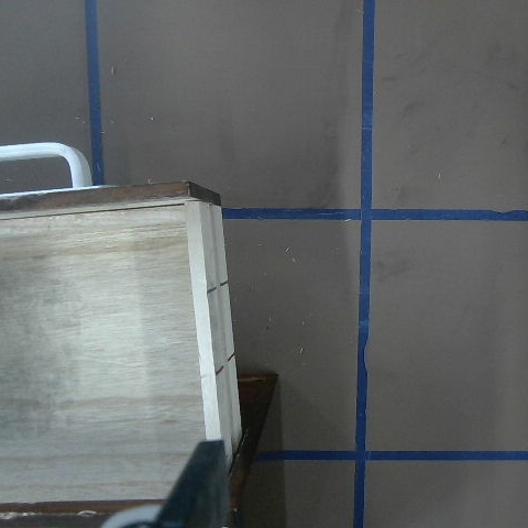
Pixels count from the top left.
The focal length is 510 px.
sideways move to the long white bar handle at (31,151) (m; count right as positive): -0.205
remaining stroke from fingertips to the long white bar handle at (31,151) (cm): 16.7
